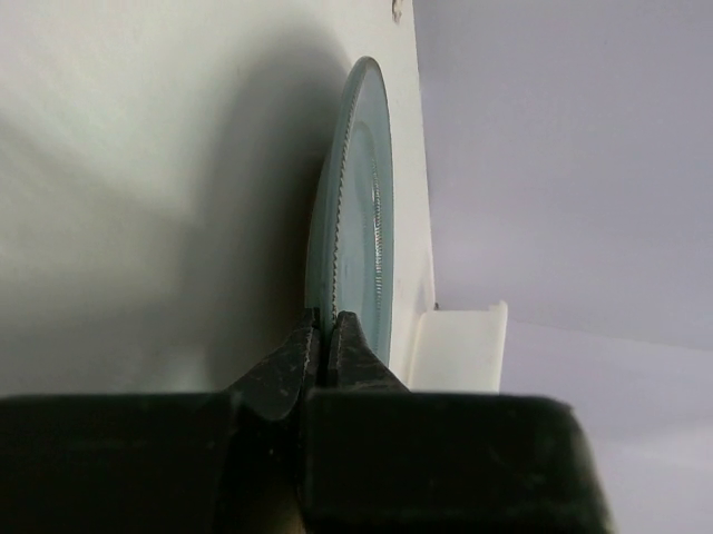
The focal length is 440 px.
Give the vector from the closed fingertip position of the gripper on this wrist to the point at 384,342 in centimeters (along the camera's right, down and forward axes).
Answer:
(3.1, 3.3, 16.1)

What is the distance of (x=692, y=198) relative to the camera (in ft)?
1.880

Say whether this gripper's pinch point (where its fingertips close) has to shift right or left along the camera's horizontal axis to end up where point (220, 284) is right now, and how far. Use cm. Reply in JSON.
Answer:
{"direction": "left", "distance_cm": 3.7}

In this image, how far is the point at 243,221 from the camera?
15.5 centimetres

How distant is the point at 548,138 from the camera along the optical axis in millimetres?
541

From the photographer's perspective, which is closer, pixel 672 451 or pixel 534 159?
pixel 534 159

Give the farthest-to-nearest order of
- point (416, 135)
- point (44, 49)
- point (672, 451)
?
point (672, 451) > point (416, 135) > point (44, 49)

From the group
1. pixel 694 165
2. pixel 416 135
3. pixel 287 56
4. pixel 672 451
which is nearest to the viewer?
pixel 287 56

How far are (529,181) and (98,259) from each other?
0.626 meters

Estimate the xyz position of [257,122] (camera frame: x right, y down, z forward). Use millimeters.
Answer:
(-32, -52, 153)

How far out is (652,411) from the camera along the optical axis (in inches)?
37.42

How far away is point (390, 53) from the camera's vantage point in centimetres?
32.6

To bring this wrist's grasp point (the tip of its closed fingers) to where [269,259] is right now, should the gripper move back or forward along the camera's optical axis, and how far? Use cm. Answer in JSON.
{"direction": "forward", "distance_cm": 2.9}

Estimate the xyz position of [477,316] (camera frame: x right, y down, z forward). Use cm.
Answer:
(19.2, 6.7, 64.8)

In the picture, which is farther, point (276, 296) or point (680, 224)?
point (680, 224)

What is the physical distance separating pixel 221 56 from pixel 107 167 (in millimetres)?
56

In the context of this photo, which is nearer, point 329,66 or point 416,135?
point 329,66

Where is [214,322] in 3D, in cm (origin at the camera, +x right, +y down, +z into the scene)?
(-4.4, 1.7, 14.5)

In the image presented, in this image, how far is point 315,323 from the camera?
12.9 centimetres

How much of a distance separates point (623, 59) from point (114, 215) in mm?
499

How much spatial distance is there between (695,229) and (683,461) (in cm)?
56.8

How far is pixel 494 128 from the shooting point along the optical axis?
54.9cm

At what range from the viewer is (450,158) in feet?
2.040

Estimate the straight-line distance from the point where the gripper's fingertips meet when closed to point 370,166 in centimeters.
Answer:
12.4

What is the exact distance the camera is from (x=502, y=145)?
1.873 ft

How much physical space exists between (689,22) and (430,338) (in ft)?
1.507
